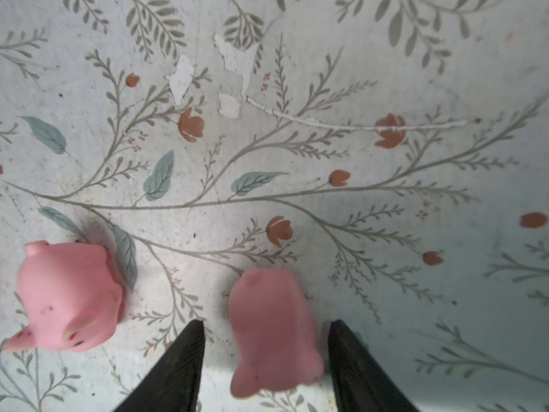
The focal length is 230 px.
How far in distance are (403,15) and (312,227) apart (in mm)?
81

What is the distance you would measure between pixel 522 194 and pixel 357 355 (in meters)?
0.082

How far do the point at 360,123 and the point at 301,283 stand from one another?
0.218 ft

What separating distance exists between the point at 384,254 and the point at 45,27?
0.577 ft

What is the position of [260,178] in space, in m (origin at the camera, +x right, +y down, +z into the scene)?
(-0.006, -0.011, 0.098)

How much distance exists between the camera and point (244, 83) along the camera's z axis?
0.093m

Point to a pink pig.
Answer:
[272, 342]

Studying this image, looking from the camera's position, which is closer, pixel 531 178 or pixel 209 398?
pixel 531 178

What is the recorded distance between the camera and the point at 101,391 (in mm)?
123

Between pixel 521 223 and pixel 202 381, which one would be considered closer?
pixel 521 223

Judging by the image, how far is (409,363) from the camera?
0.333 ft

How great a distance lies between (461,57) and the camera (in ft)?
0.276

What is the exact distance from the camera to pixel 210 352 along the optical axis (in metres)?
0.112

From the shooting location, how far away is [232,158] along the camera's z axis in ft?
0.322

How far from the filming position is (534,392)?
0.319ft

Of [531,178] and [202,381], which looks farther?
[202,381]

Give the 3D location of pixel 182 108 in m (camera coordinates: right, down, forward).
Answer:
(-0.040, -0.039, 0.098)

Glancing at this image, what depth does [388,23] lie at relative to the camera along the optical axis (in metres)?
0.085
